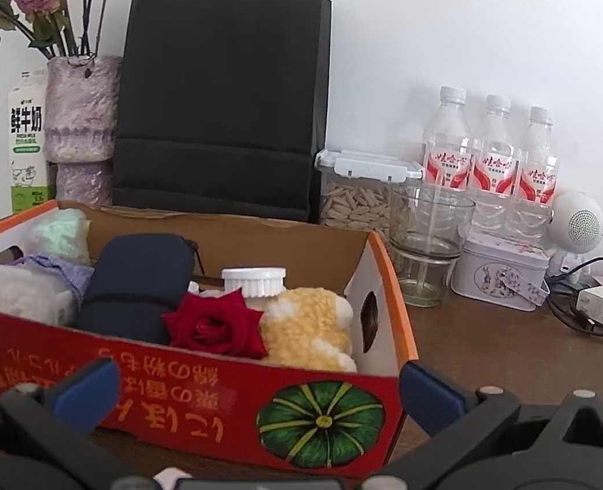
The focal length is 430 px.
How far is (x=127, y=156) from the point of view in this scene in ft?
1.667

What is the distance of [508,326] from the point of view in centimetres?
39.7

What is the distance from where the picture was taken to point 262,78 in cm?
45.3

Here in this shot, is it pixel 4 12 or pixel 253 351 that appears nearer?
pixel 253 351

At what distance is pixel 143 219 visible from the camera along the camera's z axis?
405 mm

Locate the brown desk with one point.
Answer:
[547,398]

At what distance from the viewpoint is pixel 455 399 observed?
0.097 m

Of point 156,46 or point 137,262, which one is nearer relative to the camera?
point 137,262

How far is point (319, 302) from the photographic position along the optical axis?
0.261 metres

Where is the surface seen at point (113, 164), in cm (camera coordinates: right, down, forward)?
(-26.3, -11.7, 55.7)

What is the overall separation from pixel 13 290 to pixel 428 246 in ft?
1.151

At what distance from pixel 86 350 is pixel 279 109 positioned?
0.348 meters

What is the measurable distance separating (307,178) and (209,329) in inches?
11.01

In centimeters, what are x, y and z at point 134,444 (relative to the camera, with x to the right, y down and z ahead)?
(-8.9, 10.9, 20.2)

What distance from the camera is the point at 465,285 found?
45.5 centimetres

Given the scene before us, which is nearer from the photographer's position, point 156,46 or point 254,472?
point 254,472

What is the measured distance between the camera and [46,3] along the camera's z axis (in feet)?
1.310

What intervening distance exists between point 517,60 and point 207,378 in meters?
0.553
